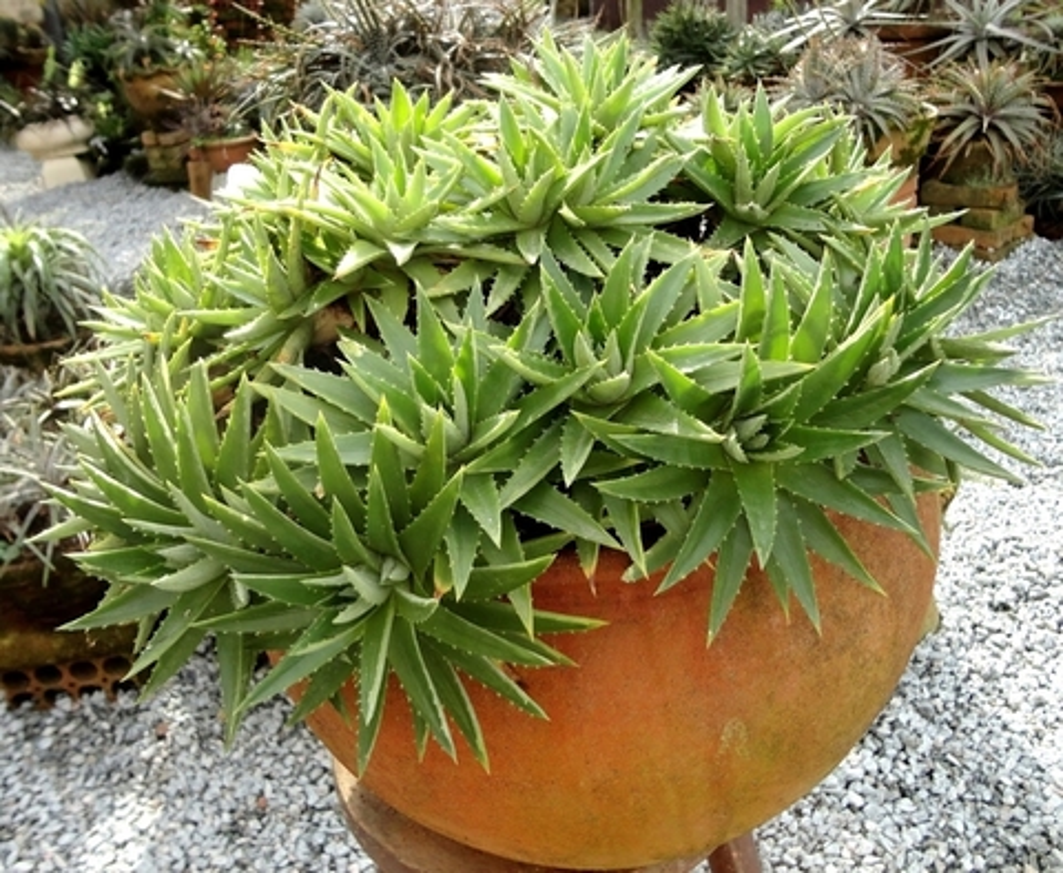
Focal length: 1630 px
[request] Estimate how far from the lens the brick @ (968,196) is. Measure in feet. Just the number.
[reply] 10.0
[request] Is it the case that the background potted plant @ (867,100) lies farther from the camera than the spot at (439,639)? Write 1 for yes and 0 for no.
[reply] 1
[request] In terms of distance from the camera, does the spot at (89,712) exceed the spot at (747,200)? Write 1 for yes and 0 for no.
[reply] 1
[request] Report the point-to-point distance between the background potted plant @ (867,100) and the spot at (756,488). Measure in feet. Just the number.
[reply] 5.4
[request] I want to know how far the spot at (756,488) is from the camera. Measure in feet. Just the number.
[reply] 4.7
